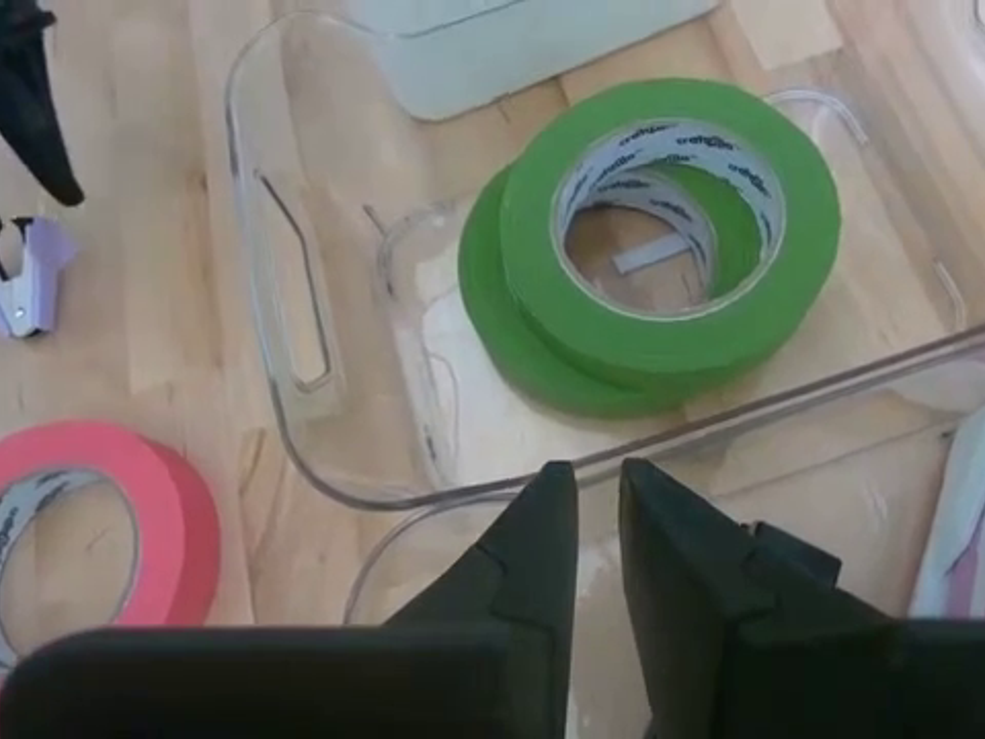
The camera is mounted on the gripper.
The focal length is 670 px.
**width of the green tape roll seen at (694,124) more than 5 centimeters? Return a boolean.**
True

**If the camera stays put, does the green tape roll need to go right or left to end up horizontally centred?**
left

